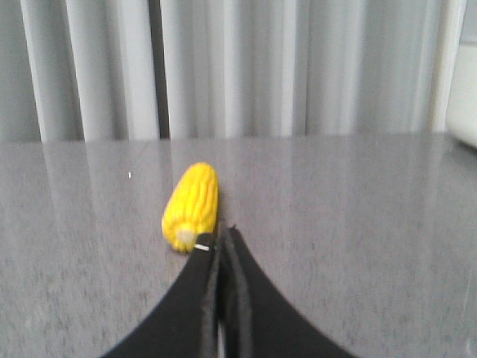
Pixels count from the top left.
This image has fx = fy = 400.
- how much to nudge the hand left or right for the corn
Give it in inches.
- left: 1.0 inches
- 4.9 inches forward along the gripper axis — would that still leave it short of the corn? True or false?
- true
